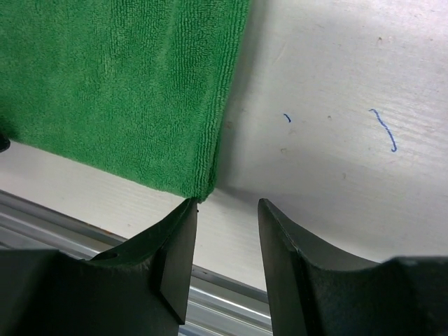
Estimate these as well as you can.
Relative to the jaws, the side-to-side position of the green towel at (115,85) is 6 cm to the left.
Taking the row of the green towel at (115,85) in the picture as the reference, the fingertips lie below it.
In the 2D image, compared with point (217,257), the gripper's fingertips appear higher.
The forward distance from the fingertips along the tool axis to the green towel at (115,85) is 5 cm.
